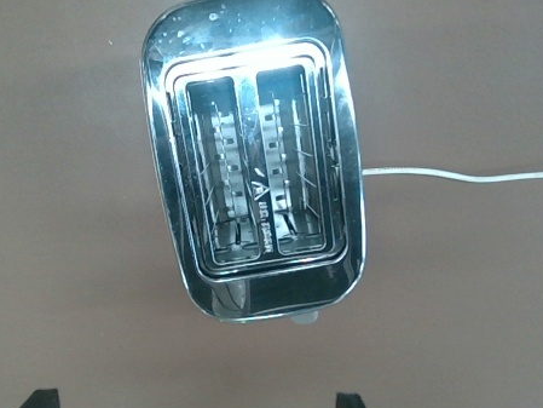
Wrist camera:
is pixel column 450, row 350 closer than 60 inches to the camera
Yes
Who's closer to the camera, pixel column 519, row 80 or the toaster at column 253, row 202?
The toaster at column 253, row 202
Determine the distance from pixel column 519, row 80 to pixel column 494, row 233.
6.8 inches
